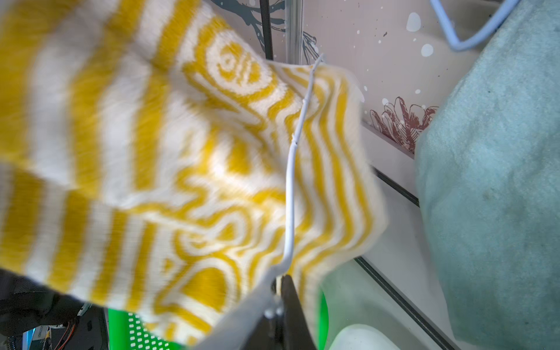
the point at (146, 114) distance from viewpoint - 11.1 centimeters
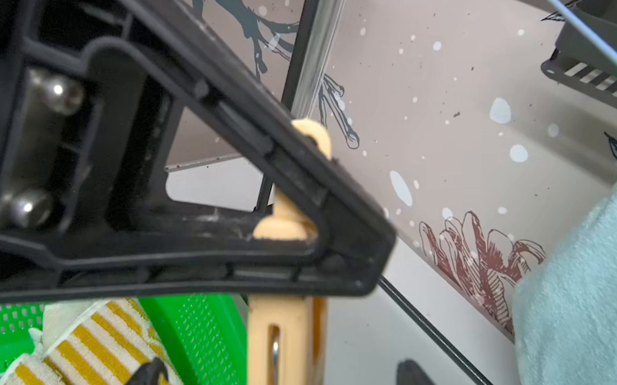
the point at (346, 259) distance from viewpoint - 8.0 centimeters
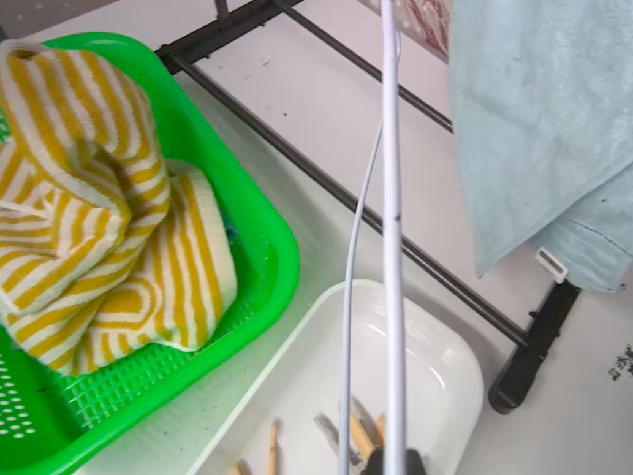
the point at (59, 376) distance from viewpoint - 40.9 centimeters
